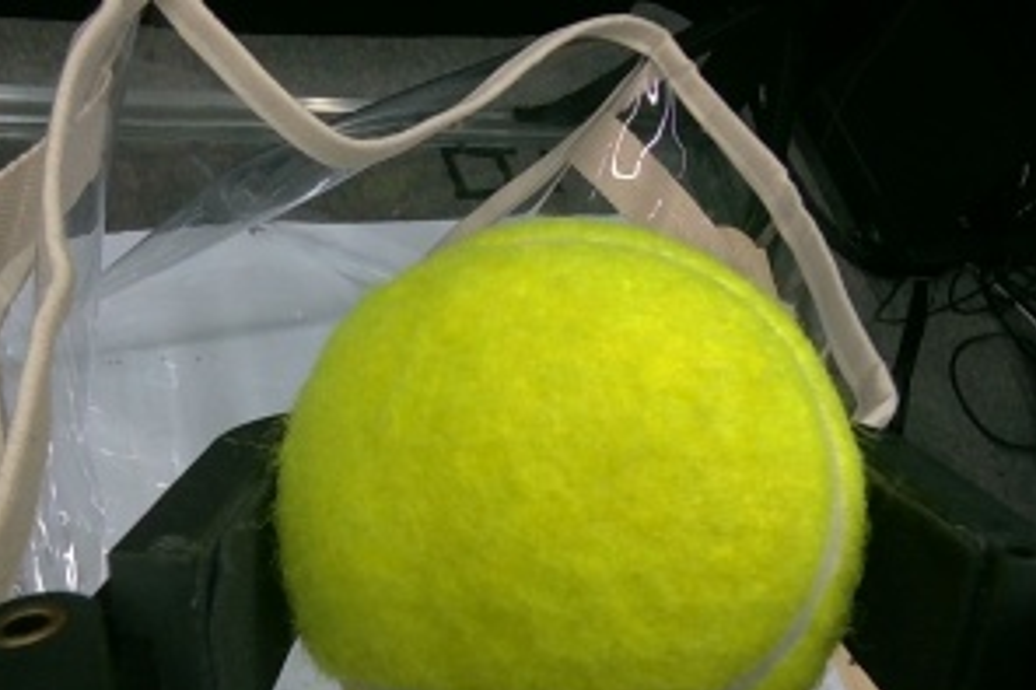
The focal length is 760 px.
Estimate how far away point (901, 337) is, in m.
1.472
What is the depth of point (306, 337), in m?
0.377
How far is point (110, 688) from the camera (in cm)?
5.8
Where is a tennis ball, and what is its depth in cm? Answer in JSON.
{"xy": [568, 509], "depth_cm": 6.8}
